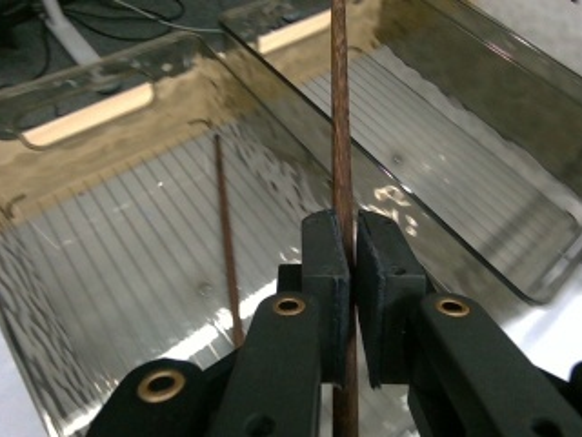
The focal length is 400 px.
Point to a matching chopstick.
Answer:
[226, 233]

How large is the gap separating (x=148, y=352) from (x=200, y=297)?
0.134ft

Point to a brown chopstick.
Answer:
(342, 137)

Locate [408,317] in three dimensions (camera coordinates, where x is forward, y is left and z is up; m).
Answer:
(0.076, -0.023, -0.019)

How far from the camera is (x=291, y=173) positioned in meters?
0.241

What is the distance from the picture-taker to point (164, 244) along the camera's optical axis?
0.258 metres

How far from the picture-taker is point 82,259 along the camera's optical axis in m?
0.251

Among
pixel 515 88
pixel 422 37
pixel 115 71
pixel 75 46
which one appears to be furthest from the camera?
pixel 75 46

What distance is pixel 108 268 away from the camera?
248 millimetres

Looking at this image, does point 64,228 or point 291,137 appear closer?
point 291,137

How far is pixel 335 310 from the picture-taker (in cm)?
7.8

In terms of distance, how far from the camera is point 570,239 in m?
0.281

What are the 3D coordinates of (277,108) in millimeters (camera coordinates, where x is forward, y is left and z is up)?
(228, 8, 63)

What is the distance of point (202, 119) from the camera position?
30.6 centimetres

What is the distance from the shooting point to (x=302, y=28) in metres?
0.325

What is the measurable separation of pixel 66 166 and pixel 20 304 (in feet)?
0.386

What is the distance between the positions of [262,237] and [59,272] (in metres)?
0.125

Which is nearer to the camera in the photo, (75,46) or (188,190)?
(188,190)

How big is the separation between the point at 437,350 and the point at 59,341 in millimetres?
202
